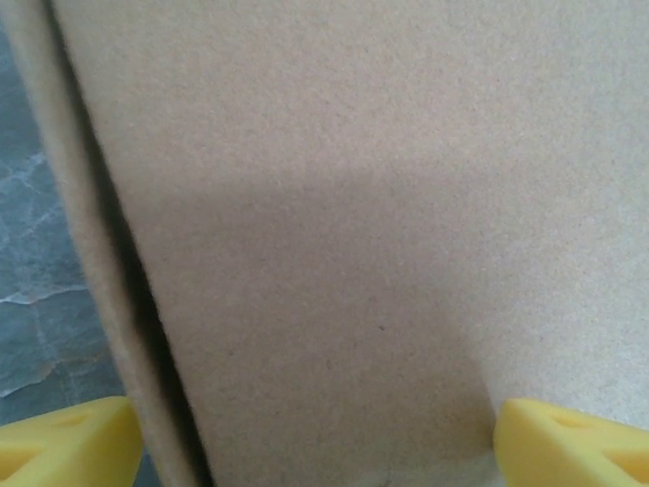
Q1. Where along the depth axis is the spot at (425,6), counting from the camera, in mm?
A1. About 94 mm

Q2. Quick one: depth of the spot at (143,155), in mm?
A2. About 76 mm

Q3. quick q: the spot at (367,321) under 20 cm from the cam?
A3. Yes

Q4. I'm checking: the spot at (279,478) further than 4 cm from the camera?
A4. Yes

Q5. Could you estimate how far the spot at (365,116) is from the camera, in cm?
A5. About 8.8 cm

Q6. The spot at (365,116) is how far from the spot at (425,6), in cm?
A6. About 2.8 cm

